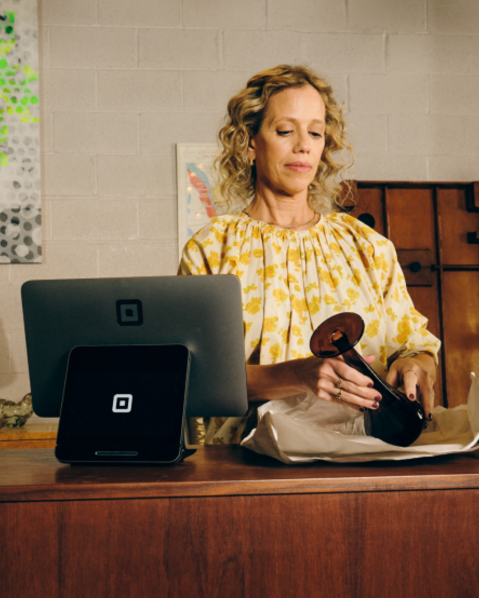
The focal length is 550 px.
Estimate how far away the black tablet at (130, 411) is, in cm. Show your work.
Endpoints: (61, 404), (186, 404)
Real size ≈ 18.8 cm
Size in the image = 186 − 61 = 125 px
Distance = focal length × real size / size in the image = 550 × 18.8 / 125 = 82.7 cm
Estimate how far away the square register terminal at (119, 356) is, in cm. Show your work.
Endpoints: (28, 369), (244, 369)
Real size ≈ 33.2 cm
Size in the image = 244 − 28 = 216 px
Distance = focal length × real size / size in the image = 550 × 33.2 / 216 = 84.5 cm
